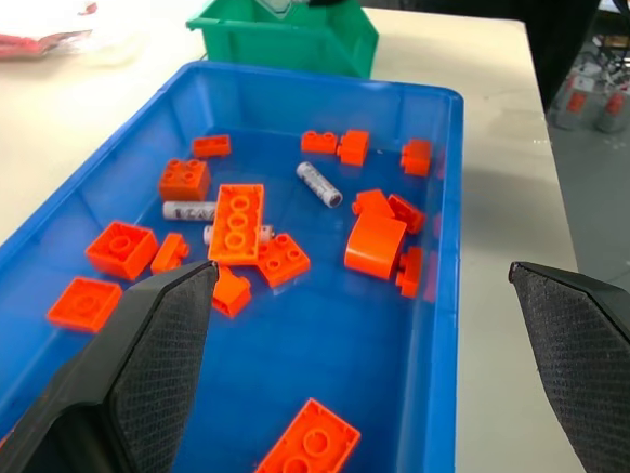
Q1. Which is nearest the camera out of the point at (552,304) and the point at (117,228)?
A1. Going with the point at (552,304).

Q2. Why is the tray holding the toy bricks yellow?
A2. The tray holding the toy bricks isn't yellow, it's blue.

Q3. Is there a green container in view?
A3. Yes, there is a green container behind the tray.

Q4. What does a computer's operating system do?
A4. It manages the computer's hardware and lets other programs run on it.

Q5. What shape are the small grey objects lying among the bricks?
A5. Cylindrical, like short rods

